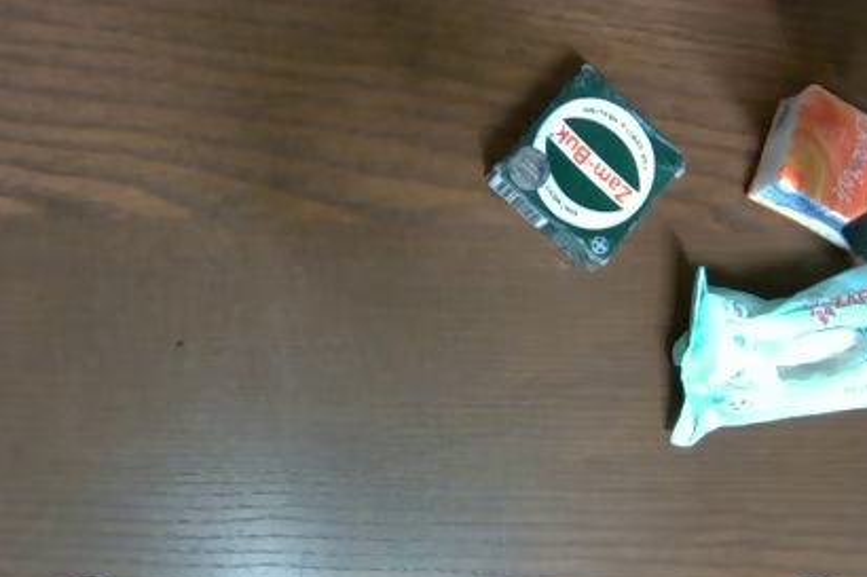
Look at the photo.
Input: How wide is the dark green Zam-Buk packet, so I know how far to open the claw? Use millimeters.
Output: About 62mm, judging by the image.
